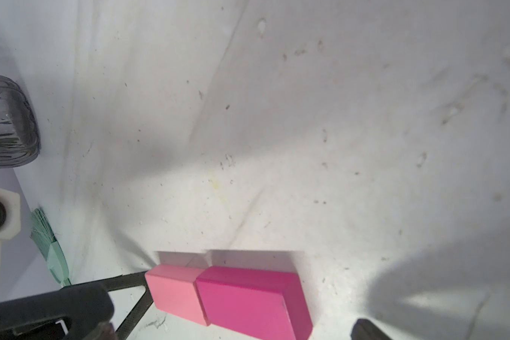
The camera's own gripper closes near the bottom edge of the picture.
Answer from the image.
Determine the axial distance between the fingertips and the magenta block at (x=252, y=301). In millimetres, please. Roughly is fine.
23 mm
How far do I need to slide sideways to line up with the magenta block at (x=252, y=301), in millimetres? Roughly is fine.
9 mm to the right
